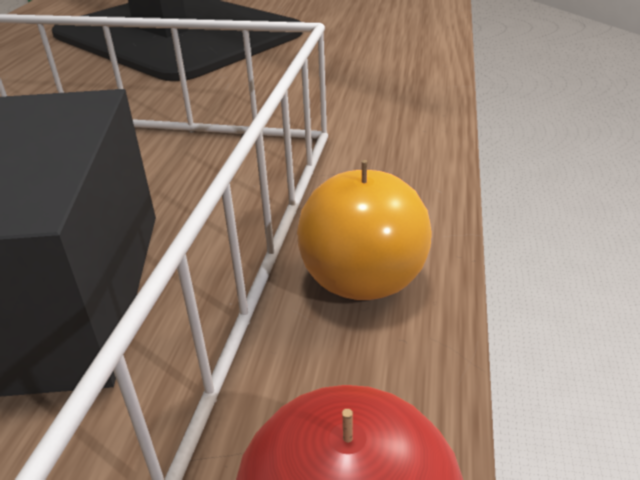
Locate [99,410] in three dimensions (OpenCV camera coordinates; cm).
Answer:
(-8.7, 6.8, 24.3)

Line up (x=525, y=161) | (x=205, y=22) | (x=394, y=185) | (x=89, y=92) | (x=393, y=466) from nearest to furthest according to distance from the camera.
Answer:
1. (x=393, y=466)
2. (x=394, y=185)
3. (x=89, y=92)
4. (x=205, y=22)
5. (x=525, y=161)

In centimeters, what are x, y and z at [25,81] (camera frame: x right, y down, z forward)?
(-25.4, -13.7, 52.9)

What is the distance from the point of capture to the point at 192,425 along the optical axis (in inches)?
8.98

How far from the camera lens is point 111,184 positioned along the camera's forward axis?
0.27 m

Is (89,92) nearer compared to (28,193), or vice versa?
(28,193)

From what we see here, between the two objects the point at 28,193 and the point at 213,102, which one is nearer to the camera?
the point at 28,193

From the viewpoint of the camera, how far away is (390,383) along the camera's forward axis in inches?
9.79

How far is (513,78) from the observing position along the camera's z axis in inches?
87.61

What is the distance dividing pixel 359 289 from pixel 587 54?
8.107ft

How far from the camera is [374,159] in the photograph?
0.40 m

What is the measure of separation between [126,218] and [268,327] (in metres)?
0.09

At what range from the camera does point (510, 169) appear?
171.1cm

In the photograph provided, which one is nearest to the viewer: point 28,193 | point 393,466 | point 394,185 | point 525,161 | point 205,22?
point 393,466

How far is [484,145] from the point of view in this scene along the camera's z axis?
1.83 m

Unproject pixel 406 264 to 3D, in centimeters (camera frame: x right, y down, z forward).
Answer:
(3.7, 1.0, 26.1)

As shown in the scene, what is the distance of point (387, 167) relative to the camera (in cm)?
38.8

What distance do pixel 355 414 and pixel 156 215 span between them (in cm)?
22.5

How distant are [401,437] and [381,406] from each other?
11 mm

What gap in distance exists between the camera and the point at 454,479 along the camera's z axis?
162 mm

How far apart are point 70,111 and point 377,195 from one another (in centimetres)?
14.7

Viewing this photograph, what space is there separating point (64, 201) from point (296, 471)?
0.430 ft

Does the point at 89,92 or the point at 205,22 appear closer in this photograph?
the point at 89,92
